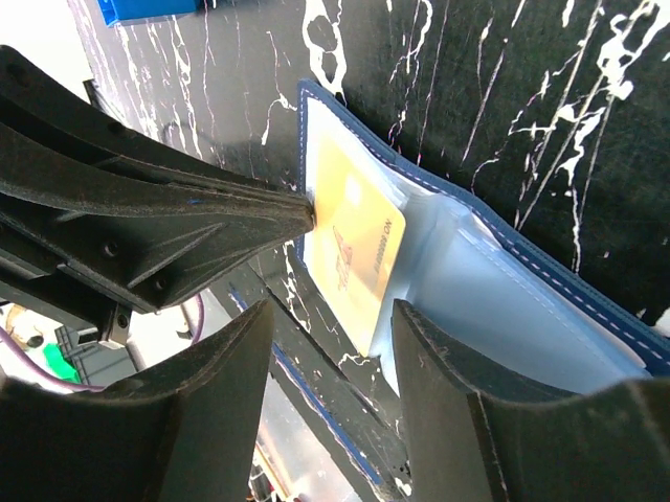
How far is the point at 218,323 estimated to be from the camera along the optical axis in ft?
1.741

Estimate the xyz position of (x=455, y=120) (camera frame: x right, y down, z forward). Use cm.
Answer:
(3.3, -3.7, 11.1)

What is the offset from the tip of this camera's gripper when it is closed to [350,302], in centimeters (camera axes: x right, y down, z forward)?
(0.8, 0.0, 2.4)

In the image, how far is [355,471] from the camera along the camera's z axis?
0.306 m

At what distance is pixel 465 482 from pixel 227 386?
0.159 feet

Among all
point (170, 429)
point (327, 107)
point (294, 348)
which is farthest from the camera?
point (294, 348)

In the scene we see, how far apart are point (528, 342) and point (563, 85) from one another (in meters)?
0.061

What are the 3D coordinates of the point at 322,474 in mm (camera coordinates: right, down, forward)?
(-12, 214, 398)

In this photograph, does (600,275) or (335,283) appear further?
(335,283)

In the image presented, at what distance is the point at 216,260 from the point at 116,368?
2.759m

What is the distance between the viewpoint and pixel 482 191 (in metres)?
0.113

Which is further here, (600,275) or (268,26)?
(268,26)

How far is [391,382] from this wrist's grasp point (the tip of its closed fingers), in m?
0.070

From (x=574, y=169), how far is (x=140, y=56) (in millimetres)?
359

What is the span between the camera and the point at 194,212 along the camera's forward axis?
0.152 m

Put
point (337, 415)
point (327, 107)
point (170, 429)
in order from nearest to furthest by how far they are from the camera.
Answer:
point (170, 429) → point (327, 107) → point (337, 415)

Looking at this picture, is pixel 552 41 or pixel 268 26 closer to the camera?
pixel 552 41

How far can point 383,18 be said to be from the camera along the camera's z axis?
117 mm

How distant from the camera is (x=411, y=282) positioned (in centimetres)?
13.8

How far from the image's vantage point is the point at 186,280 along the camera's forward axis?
184 mm

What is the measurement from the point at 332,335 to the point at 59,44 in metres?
0.615

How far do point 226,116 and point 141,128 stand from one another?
0.262m

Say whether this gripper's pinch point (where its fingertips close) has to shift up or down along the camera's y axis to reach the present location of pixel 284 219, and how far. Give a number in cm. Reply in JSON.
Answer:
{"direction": "up", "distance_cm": 3.5}

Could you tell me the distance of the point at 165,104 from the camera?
33.1cm

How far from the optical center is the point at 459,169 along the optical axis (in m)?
0.117

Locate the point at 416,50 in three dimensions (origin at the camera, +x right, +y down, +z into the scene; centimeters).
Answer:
(2.2, -5.7, 11.3)

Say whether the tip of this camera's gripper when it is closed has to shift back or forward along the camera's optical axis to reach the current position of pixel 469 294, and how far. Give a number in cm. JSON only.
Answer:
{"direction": "back", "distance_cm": 3.2}
